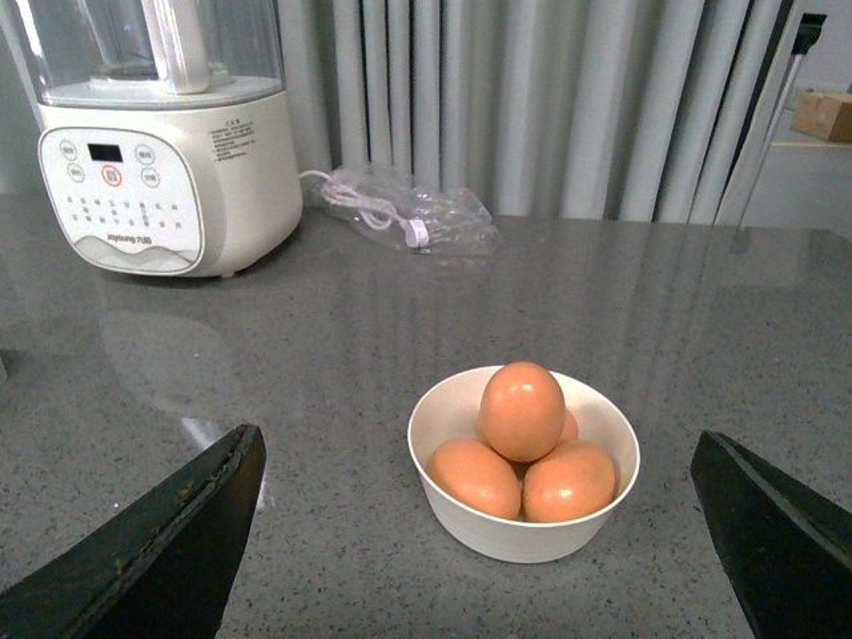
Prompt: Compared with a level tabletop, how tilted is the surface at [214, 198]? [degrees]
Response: ~88°

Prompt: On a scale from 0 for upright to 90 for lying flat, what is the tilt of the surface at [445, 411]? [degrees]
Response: ~25°

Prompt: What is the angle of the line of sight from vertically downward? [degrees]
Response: ~59°

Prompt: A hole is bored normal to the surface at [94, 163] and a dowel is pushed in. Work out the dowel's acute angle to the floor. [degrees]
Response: ~2°

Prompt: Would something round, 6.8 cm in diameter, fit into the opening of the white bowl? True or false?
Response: true

